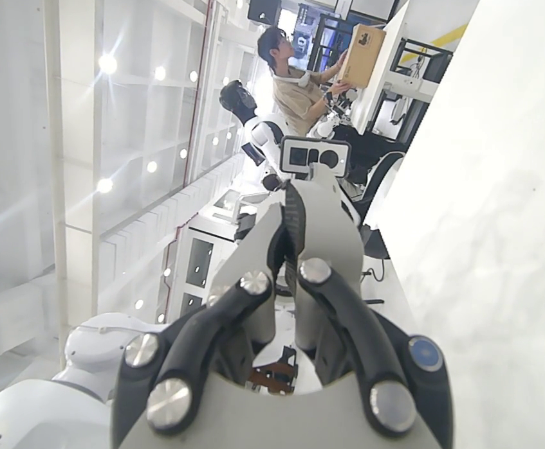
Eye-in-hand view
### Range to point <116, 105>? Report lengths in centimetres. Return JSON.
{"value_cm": 378.3}

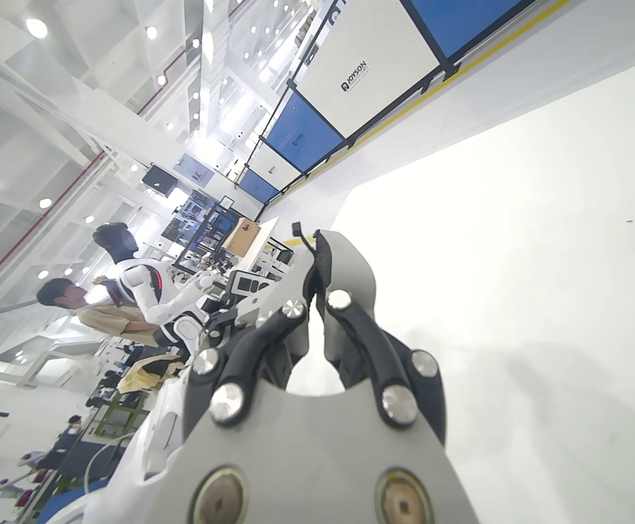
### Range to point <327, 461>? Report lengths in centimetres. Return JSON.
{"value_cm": 4.8}

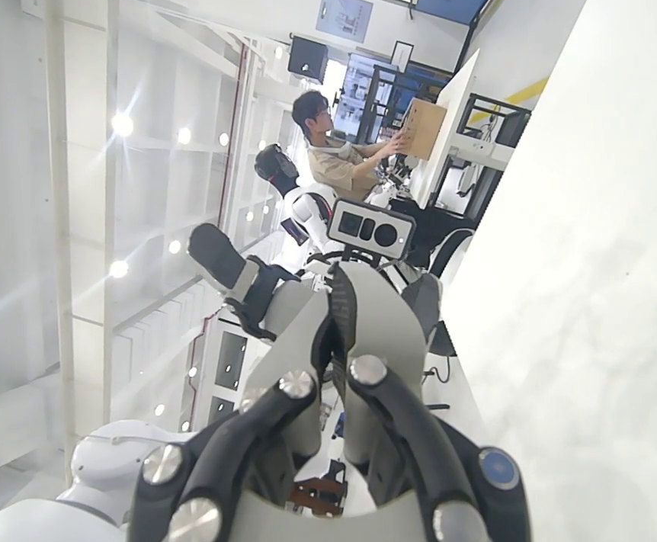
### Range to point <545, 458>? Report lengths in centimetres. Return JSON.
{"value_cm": 24.6}

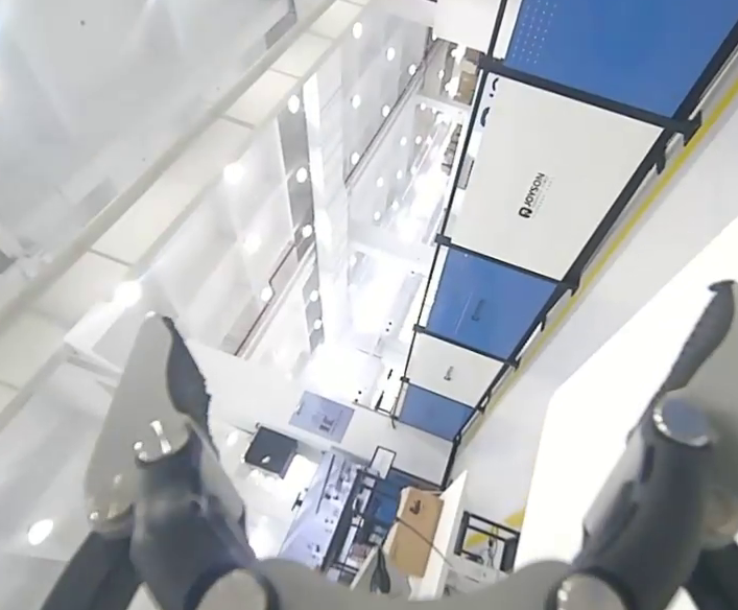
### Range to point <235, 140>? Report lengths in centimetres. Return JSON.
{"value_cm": 388.9}

